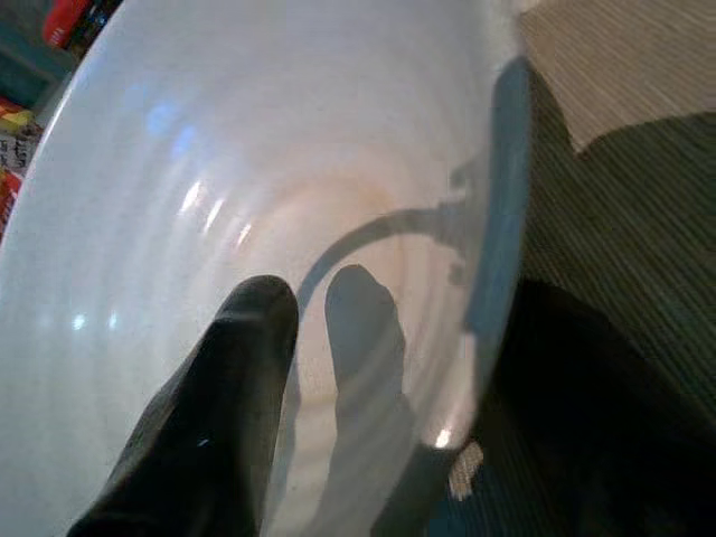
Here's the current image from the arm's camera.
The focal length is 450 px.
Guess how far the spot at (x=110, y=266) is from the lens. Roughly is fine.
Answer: Close to 17 cm.
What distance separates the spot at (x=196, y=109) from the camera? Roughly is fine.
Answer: 16 cm from the camera.
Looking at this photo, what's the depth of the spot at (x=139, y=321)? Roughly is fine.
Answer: Its depth is about 17 cm.
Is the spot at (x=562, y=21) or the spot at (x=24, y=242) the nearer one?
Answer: The spot at (x=562, y=21) sits closer.
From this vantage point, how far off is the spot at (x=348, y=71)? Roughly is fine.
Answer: Around 13 cm.
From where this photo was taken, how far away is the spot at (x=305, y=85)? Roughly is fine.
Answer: Somewhere near 14 cm.
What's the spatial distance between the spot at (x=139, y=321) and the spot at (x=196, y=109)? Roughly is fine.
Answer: I'd say 8 cm.
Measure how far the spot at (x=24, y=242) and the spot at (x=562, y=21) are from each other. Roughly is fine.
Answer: That's roughly 19 cm.
